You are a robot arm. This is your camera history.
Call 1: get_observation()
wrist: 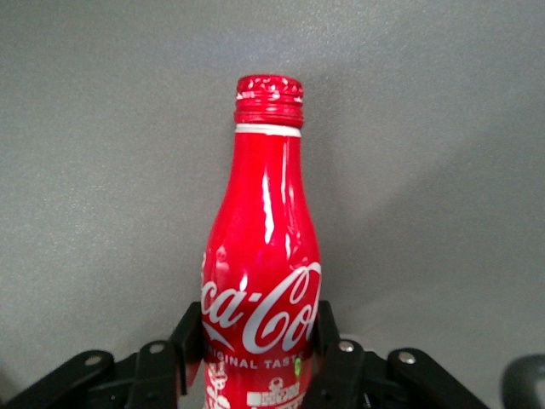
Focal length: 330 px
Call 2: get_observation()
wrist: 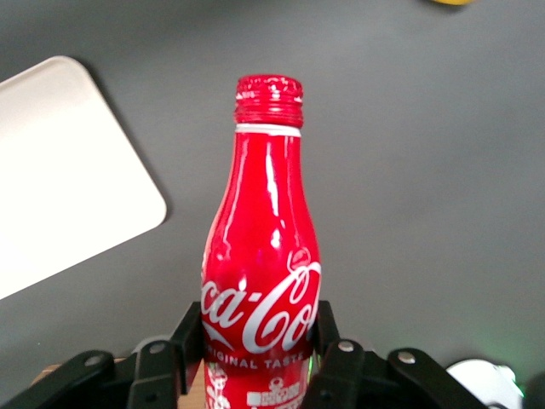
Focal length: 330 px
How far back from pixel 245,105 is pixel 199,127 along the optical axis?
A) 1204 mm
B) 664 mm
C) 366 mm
C) 366 mm
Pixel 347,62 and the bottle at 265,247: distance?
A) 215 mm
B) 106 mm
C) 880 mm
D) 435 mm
D) 435 mm
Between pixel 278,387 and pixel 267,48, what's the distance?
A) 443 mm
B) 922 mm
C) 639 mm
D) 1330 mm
A) 443 mm
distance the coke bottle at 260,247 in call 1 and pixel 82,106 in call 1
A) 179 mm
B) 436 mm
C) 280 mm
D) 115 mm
D) 115 mm
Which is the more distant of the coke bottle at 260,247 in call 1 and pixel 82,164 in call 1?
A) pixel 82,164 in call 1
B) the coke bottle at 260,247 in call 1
A) pixel 82,164 in call 1
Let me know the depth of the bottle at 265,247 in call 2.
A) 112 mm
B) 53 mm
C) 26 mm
A) 112 mm
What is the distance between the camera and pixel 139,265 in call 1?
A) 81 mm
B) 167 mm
B) 167 mm
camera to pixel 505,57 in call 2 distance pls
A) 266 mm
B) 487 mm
B) 487 mm
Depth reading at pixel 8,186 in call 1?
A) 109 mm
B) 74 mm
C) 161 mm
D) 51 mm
C) 161 mm
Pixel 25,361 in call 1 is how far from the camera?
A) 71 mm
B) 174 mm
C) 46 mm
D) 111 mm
B) 174 mm
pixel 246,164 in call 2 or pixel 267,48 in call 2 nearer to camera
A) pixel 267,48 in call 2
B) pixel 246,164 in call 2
B) pixel 246,164 in call 2
